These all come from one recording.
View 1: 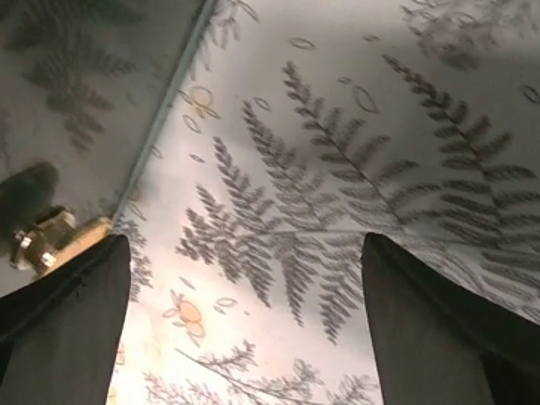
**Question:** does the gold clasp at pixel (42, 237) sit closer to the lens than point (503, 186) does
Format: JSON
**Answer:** {"value": false}

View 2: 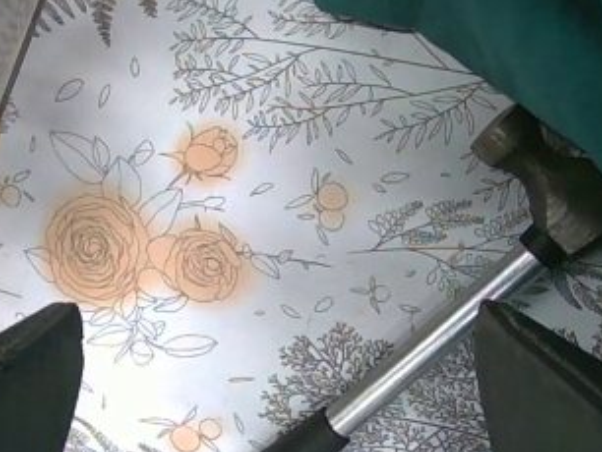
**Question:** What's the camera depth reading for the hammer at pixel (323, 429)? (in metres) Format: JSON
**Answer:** {"value_m": 0.259}

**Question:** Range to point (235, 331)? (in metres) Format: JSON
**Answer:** {"value_m": 0.275}

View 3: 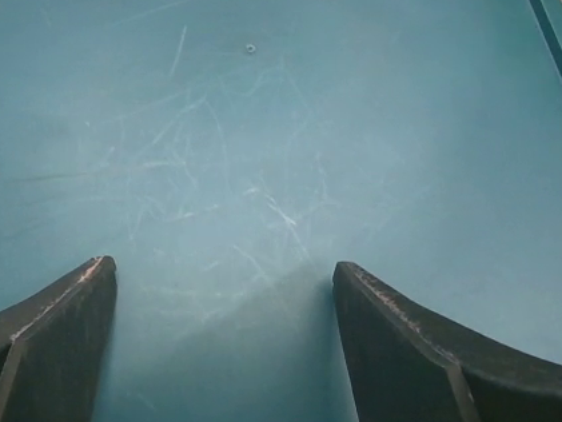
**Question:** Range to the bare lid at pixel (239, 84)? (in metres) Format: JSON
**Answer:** {"value_m": 0.168}

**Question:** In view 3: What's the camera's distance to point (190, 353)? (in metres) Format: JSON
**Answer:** {"value_m": 0.144}

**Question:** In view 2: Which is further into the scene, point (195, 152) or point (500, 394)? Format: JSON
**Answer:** {"value": "point (195, 152)"}

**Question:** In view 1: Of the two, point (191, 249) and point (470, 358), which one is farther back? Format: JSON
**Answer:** {"value": "point (191, 249)"}

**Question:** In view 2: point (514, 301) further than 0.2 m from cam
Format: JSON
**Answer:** {"value": true}

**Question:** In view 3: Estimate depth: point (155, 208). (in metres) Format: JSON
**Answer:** {"value_m": 0.154}

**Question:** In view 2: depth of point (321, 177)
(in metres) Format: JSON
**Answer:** {"value_m": 0.259}

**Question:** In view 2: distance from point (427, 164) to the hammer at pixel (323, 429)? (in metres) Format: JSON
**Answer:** {"value_m": 0.094}

